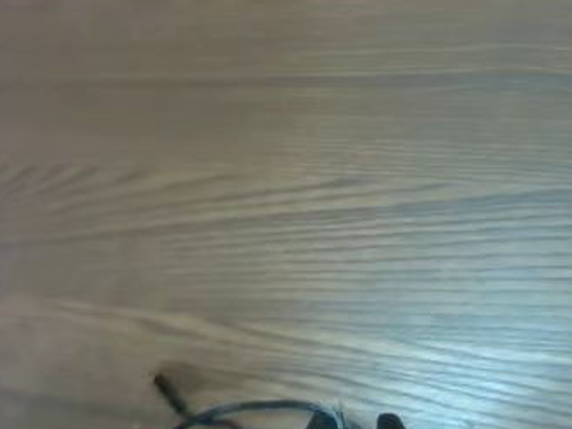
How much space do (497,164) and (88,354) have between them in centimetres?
34.8

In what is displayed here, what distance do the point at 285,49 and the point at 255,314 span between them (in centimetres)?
23.6

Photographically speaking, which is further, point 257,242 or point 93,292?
point 93,292

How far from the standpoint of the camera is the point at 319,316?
408 millimetres

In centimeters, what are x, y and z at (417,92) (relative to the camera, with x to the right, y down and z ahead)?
(10.8, -9.9, 44.7)

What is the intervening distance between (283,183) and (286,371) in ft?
0.485

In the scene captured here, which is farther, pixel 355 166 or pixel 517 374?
pixel 355 166

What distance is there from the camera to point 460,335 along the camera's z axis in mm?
369

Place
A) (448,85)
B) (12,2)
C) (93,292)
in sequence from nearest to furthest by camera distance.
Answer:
(448,85)
(93,292)
(12,2)

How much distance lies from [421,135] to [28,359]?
14.15 inches

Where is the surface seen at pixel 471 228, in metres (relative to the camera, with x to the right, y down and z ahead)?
(0.135, 0.010, 0.393)

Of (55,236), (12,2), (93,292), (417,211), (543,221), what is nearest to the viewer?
(543,221)

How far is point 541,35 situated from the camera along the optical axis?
429mm

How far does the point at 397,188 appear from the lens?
0.423 meters

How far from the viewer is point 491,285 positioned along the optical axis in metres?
0.374

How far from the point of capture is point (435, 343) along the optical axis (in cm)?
37.3

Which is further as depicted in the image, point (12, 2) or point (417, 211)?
point (12, 2)

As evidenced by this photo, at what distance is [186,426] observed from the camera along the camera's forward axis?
41.1 cm

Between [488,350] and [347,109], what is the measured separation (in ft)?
0.731

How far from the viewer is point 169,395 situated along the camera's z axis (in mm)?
423

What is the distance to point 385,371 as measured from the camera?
378 millimetres

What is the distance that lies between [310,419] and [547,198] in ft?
0.746

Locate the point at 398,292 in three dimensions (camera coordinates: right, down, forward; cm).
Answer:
(8.2, 5.6, 39.4)
